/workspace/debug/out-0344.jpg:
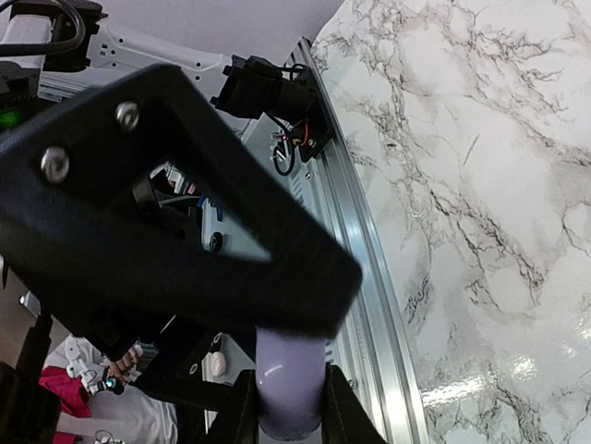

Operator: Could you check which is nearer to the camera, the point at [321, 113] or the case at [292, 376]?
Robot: The case at [292, 376].
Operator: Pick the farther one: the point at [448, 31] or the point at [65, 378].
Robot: The point at [65, 378].
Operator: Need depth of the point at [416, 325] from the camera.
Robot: 23.6 centimeters.
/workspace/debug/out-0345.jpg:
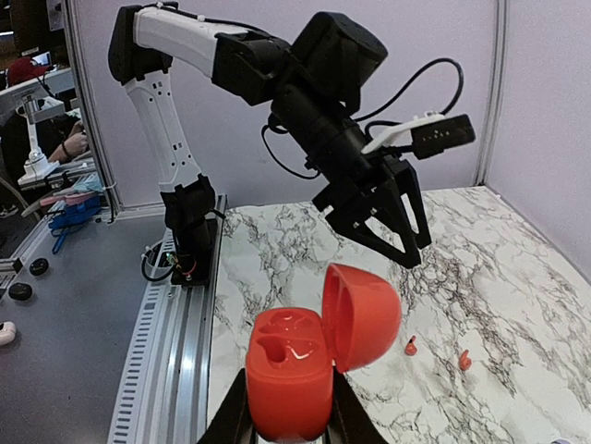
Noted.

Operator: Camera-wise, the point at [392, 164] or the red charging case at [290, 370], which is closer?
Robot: The red charging case at [290, 370].
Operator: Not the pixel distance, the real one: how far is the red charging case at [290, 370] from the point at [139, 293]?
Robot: 51.5 centimeters.
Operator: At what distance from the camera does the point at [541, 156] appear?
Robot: 57.6 centimeters.
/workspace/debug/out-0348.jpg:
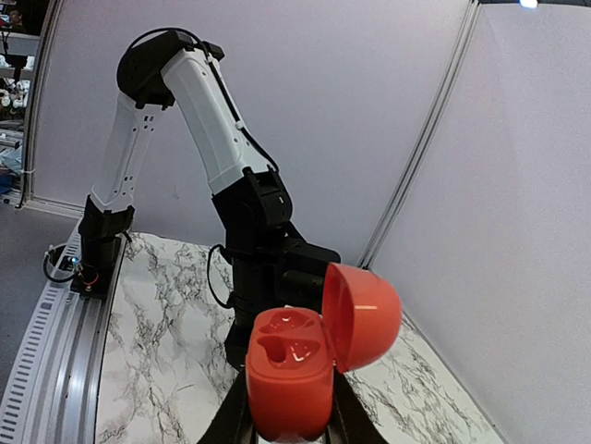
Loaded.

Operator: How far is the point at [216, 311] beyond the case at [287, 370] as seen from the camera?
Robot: 50.6 centimeters.
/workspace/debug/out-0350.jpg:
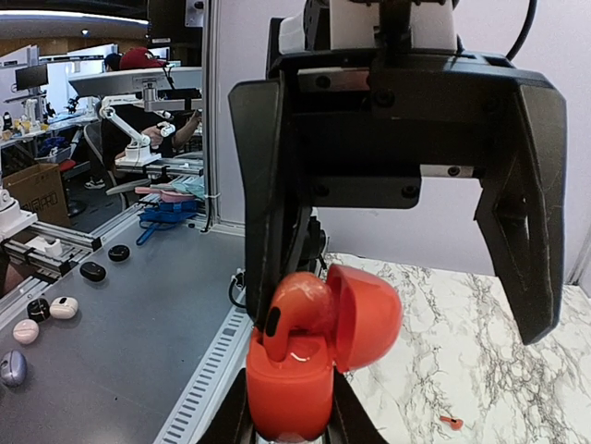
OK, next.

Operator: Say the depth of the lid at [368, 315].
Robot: 6.4 centimeters.
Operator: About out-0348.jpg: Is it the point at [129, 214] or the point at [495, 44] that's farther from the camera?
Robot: The point at [495, 44].
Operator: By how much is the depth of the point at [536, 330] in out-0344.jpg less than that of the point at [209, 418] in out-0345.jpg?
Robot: 16.8 centimeters.
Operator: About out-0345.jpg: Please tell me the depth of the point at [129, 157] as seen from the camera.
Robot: 70.0 centimeters.
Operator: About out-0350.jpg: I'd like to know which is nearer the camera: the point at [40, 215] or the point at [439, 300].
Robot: The point at [439, 300].
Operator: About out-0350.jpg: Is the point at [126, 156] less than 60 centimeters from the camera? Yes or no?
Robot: No.
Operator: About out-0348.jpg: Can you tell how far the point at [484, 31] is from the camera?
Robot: 71.4 centimeters.
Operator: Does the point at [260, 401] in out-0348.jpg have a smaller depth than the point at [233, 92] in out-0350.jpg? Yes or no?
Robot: Yes.
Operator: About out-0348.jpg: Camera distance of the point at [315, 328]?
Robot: 8.2 centimeters.
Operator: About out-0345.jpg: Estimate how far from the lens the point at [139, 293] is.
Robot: 50.5 centimeters.
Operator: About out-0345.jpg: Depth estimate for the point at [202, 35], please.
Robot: 30.0 centimeters.
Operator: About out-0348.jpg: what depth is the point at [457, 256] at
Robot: 73.3 centimeters.
